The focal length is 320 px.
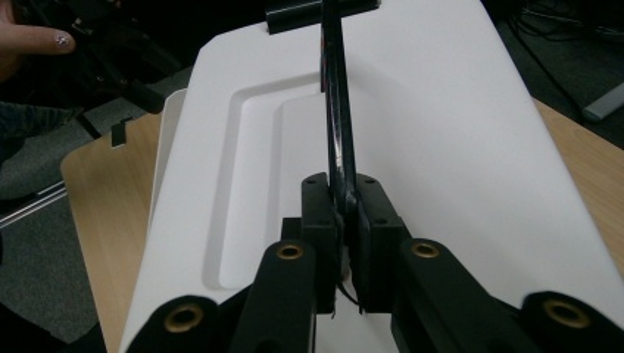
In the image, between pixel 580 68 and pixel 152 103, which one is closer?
pixel 152 103

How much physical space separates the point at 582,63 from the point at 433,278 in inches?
68.29

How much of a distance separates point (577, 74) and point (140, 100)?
1.610m

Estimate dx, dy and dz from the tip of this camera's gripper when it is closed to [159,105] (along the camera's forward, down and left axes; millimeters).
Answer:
(229, -83, 172)

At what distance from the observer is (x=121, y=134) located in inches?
18.88

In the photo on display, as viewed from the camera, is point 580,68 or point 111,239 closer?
point 111,239

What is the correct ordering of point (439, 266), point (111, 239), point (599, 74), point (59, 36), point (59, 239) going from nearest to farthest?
point (439, 266) < point (59, 36) < point (111, 239) < point (59, 239) < point (599, 74)

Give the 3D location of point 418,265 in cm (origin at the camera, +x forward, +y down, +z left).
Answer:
(6.4, 1.8, -2.1)

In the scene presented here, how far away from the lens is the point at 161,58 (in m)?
0.375

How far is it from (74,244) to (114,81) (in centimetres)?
110.0

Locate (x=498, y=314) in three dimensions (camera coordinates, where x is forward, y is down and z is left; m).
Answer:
(0.051, 0.022, -0.030)

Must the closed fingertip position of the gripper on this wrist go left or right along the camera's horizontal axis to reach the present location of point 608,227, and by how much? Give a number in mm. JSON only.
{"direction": "right", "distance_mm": 302}

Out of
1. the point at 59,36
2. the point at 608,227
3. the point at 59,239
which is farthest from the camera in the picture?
the point at 59,239

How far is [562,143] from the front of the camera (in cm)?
39.4

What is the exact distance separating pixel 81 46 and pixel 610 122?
1552 mm

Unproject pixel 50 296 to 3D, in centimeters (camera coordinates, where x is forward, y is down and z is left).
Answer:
(102.6, 38.9, 84.2)

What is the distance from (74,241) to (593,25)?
88.38 inches

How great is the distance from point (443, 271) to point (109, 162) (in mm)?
503

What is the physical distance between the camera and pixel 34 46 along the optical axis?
270mm

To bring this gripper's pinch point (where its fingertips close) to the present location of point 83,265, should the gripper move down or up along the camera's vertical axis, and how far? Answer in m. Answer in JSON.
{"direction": "down", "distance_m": 0.297}

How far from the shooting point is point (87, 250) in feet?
1.251

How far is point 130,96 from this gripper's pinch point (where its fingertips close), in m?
0.301

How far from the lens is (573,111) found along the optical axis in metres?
1.188

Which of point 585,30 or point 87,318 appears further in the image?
point 585,30

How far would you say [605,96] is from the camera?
46.33 inches

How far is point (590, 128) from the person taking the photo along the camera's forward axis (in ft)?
3.744

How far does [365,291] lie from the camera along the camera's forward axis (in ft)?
0.254
